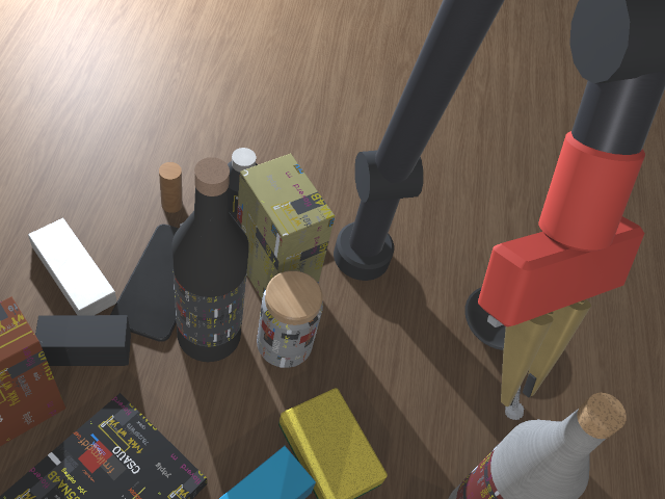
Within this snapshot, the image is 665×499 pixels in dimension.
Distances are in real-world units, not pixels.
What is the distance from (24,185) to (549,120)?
789 mm

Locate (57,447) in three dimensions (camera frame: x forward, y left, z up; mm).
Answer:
(750, 286, -206)

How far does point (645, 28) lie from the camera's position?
16.10 inches

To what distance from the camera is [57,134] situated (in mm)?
1010

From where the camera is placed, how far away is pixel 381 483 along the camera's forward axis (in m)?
0.80

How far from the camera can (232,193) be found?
931 millimetres

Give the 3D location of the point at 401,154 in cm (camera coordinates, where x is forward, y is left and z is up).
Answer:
(75.2, -7.1, 9.7)

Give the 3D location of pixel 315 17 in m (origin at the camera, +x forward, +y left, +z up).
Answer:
(1.232, 0.029, 0.391)

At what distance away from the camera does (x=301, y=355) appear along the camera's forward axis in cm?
84.1

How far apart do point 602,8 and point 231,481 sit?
585 mm

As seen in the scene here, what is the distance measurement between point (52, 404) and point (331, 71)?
26.26 inches

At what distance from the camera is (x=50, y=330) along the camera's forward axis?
79.2 centimetres

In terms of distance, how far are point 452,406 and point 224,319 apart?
0.29 meters

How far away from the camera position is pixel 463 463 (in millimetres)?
830

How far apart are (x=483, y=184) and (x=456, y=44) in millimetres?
490

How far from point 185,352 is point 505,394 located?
1.363ft

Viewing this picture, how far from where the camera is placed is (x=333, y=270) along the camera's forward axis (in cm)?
95.0

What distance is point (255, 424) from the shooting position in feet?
2.68

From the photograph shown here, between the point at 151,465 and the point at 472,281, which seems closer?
the point at 151,465
